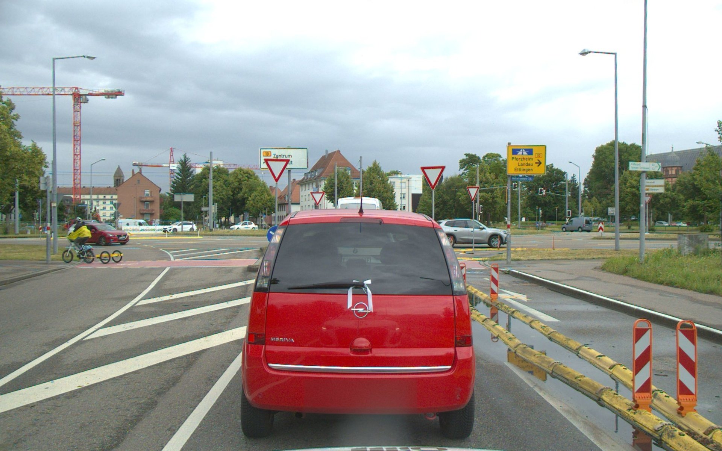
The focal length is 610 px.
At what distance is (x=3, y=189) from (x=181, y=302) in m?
27.4

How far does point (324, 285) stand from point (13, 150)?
34.4 meters

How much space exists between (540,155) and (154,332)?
18065 millimetres

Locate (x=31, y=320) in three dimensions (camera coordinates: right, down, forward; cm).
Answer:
(-568, 159, 1029)

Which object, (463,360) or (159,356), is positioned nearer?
(463,360)

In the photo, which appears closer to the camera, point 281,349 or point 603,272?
point 281,349

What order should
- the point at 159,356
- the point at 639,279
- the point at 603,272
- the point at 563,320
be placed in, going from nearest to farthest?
the point at 159,356 < the point at 563,320 < the point at 639,279 < the point at 603,272

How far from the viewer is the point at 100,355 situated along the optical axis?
726cm

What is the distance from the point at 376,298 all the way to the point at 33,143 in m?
34.5

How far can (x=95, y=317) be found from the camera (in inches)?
411

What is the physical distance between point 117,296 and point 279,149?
35.2 ft

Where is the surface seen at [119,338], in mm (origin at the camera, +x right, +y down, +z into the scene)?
(-3402, 1530, 8362)

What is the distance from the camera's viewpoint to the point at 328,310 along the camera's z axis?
388cm

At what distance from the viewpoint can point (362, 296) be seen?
3.88 m

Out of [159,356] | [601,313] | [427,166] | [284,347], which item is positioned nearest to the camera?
[284,347]

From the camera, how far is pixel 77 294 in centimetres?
1411

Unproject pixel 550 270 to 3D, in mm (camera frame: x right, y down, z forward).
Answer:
(5825, 1463, 19286)

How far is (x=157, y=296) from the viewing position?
13.5 metres

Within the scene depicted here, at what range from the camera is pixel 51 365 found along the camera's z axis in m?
6.82

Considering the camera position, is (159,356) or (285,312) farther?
(159,356)

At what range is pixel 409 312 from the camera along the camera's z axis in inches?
155

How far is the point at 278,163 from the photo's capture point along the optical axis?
62.2 ft

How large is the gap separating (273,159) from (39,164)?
865 inches
